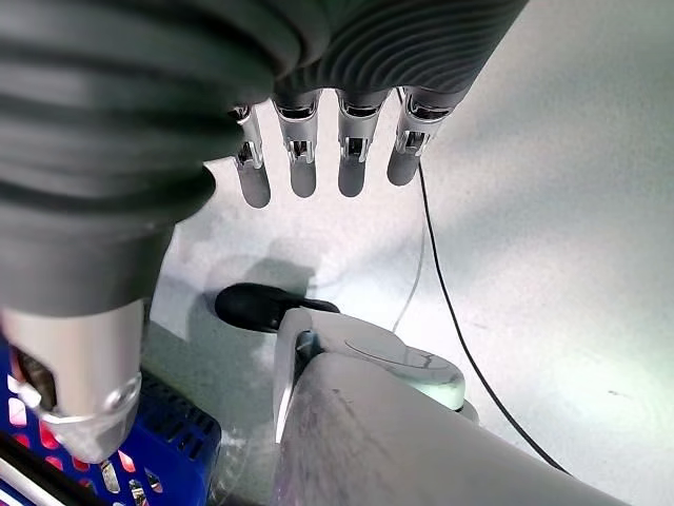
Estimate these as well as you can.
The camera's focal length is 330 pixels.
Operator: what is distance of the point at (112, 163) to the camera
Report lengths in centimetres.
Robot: Its depth is about 3.7 centimetres.
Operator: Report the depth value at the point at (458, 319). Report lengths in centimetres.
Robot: 55.9 centimetres.
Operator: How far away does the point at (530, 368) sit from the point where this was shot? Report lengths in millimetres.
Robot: Depth: 569 millimetres.
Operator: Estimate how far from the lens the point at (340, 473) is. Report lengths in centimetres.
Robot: The depth is 10.5 centimetres.
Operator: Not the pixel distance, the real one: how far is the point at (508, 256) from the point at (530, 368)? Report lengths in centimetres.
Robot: About 19.5 centimetres.
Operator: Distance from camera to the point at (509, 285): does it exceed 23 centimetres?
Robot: yep
